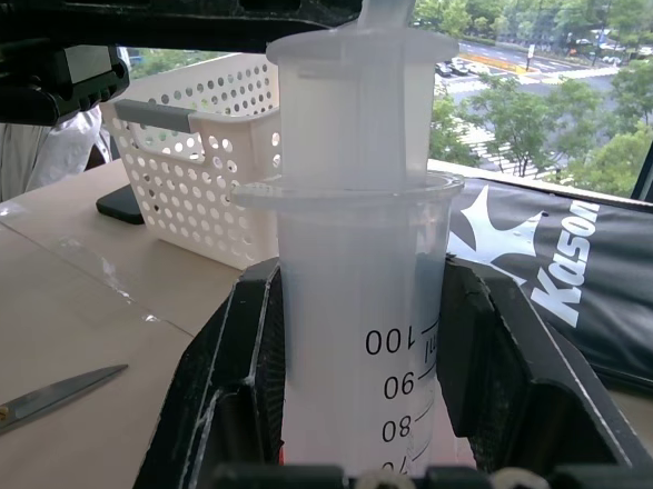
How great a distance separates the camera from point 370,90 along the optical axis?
0.077 metres

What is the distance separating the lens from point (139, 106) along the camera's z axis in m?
0.297

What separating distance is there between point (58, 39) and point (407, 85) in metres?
0.066

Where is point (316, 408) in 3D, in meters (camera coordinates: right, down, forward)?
(-0.002, 0.034, 0.091)

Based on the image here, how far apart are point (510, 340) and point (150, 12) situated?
0.257ft

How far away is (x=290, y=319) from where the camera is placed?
8.9 cm

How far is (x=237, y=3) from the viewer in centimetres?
7.2

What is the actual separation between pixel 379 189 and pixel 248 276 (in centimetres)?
3.2

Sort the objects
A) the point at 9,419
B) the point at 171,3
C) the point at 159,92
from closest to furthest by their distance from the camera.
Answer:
the point at 171,3, the point at 9,419, the point at 159,92

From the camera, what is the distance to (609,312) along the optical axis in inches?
9.66

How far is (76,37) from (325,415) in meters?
0.088

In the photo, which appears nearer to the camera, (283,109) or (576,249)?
(283,109)

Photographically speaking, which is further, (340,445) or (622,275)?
(622,275)

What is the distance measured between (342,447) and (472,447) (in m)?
0.028

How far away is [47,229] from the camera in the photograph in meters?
0.427

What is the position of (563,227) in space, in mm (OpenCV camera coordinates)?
(163, -12, 306)

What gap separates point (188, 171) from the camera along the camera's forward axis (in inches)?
12.63

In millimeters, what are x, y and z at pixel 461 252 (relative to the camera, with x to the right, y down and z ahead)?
(91, 6, 301)

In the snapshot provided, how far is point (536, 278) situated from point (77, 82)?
0.861ft

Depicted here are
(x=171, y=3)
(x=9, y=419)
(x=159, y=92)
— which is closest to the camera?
(x=171, y=3)

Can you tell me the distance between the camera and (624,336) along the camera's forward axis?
0.770 ft

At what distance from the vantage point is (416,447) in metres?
0.097

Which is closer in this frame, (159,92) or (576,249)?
(576,249)
